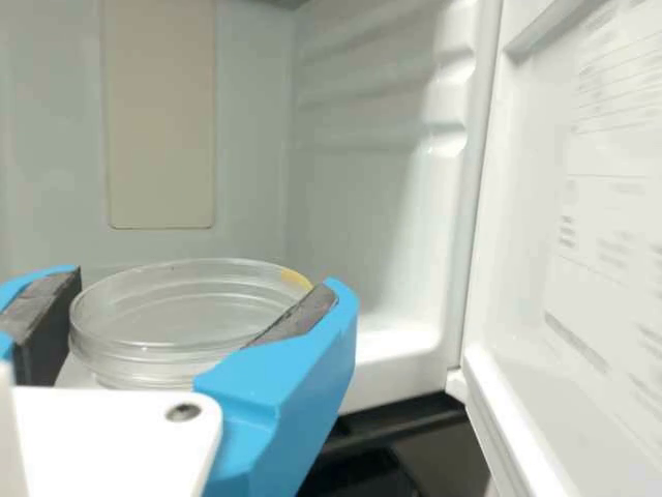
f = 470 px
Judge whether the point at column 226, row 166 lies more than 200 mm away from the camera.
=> Yes
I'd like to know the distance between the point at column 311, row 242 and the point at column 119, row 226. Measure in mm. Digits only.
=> 181
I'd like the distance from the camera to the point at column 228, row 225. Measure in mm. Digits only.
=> 482
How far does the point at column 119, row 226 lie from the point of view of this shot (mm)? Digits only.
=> 435
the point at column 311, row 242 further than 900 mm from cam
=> No
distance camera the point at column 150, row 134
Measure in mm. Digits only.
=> 431
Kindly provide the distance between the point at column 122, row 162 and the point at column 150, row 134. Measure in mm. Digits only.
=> 36
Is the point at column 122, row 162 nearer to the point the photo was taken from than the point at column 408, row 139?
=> No
